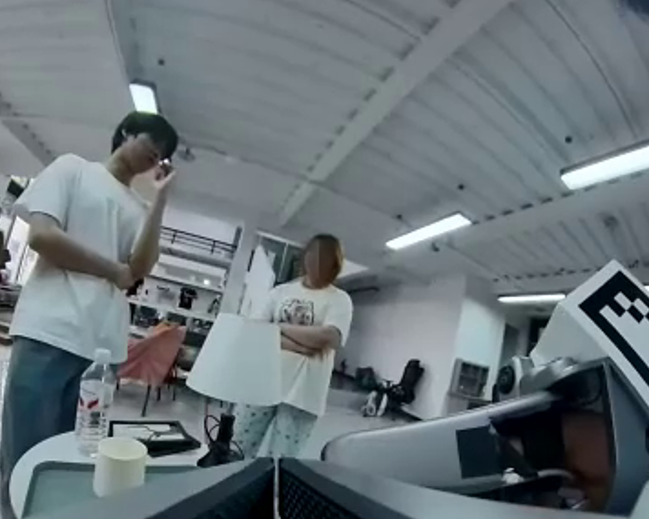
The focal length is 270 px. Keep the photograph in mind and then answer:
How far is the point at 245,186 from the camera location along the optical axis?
3.624 meters

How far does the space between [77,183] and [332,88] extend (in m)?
1.997

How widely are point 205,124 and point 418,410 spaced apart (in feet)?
17.145

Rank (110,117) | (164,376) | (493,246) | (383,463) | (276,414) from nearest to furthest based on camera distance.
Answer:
(383,463) < (276,414) < (164,376) < (110,117) < (493,246)

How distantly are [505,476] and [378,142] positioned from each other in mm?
2794

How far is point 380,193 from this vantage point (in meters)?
3.329

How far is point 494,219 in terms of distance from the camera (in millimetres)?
3155

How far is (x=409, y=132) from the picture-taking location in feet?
7.812

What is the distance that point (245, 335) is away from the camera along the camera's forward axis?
502mm

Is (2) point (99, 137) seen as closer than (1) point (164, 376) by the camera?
No

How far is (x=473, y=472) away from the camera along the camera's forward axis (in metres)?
0.087

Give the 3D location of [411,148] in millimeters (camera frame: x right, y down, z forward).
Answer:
(801, -1033, 2560)

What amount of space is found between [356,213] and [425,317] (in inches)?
97.81

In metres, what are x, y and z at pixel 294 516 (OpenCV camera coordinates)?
(-0.007, 0.092, 0.072)

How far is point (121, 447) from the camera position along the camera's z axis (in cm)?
29.1

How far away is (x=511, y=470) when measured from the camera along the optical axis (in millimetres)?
82

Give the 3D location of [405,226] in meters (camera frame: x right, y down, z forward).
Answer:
(1.088, -0.456, 3.792)

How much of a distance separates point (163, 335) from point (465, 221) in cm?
303.5

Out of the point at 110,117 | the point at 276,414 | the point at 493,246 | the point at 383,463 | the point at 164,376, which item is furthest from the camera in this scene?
the point at 493,246

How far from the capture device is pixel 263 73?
6.612 feet

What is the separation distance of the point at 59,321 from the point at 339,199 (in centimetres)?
333.5

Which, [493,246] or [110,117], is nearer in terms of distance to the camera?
[110,117]

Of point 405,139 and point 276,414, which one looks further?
point 405,139
